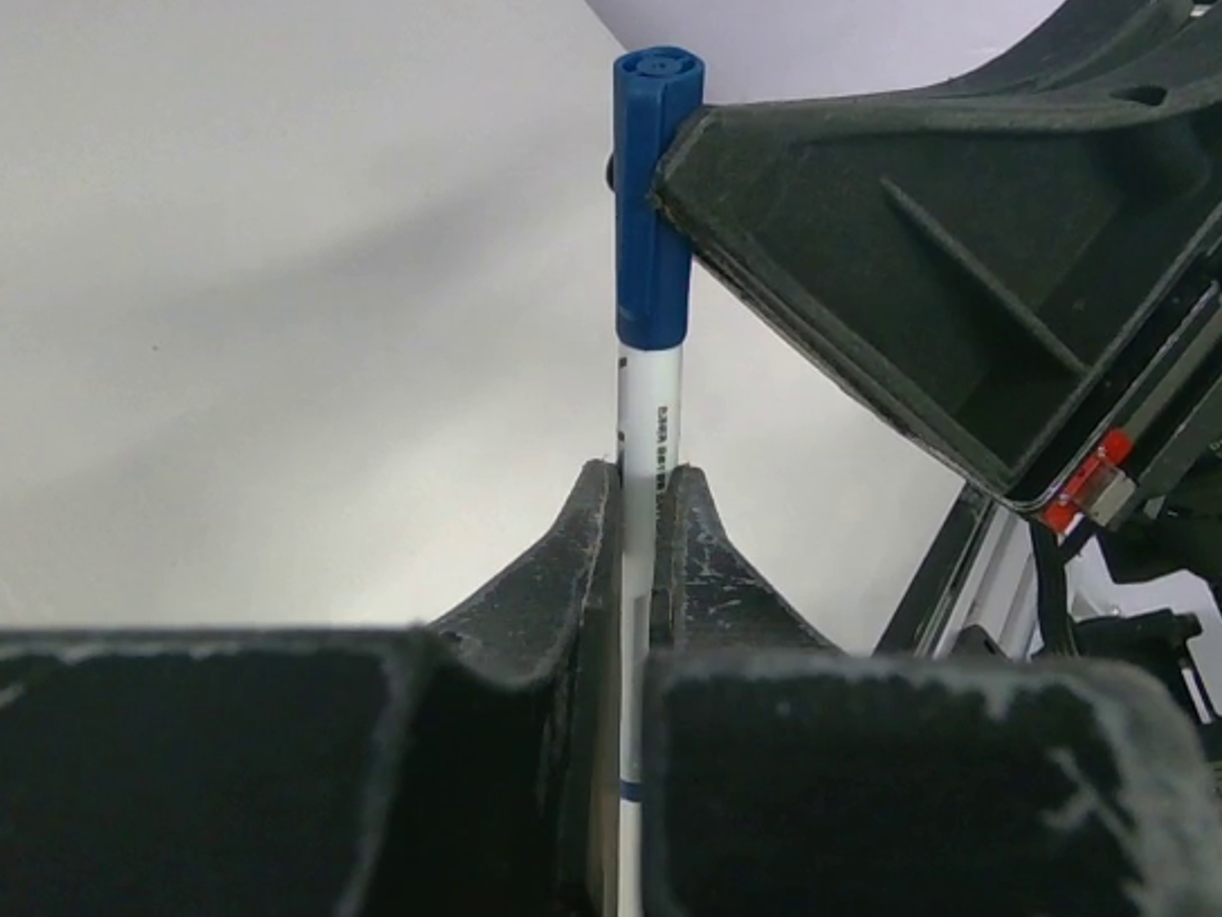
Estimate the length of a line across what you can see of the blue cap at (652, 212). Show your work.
Actual size: about 4.3 cm
Endpoints: (647, 351), (660, 48)
Apparent size = sqrt((660 - 647)^2 + (351 - 48)^2) = 303 px
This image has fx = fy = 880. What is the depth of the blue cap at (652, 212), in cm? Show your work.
Distance = focal length * actual size / apparent size = 880 * 4.3 / 303 = 12.5 cm
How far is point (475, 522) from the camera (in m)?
0.382
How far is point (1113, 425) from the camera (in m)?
0.143
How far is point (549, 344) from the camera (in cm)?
46.9
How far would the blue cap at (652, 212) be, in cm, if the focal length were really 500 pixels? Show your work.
Distance = focal length * actual size / apparent size = 500 * 4.3 / 303 = 7.1 cm
